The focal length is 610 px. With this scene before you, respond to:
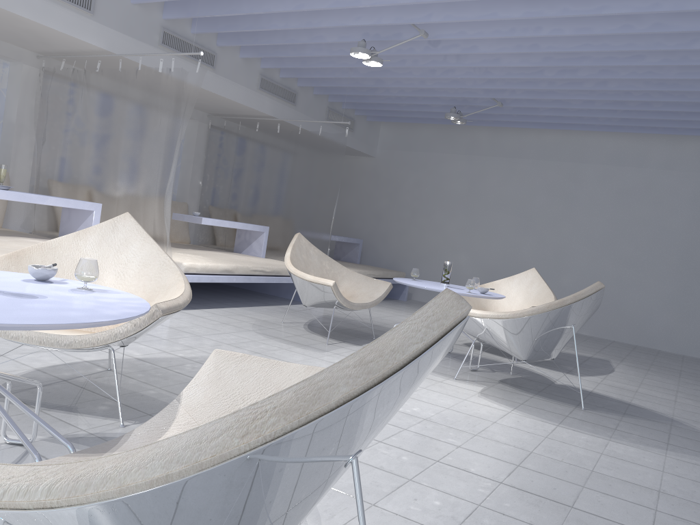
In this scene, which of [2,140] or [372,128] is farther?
[372,128]

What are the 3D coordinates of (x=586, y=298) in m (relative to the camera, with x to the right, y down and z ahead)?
(1.36, 0.21, 3.49)

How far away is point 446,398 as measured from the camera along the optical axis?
10.9 ft

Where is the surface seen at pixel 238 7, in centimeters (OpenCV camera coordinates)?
(-91, -209, 496)

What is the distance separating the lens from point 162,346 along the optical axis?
353 cm

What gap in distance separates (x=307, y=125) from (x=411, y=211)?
215cm

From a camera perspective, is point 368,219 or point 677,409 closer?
point 677,409

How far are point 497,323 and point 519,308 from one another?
1.85m

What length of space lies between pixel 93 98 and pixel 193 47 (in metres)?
1.14

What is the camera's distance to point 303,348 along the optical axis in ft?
13.4

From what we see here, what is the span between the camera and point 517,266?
805cm

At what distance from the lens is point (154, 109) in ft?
15.7

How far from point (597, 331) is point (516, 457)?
18.2 feet

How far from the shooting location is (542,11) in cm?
409

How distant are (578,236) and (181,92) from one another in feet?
17.3

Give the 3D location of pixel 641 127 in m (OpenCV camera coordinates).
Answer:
(3.34, -1.55, 6.95)

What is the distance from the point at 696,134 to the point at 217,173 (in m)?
5.47

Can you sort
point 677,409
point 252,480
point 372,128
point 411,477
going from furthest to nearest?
point 372,128, point 677,409, point 411,477, point 252,480

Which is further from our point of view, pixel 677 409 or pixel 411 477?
pixel 677 409

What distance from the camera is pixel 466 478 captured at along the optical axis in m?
2.20

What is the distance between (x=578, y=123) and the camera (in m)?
6.96

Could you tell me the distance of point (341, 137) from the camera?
21.2 feet

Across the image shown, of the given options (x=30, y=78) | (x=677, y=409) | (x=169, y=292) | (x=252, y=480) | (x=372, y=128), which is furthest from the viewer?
(x=372, y=128)
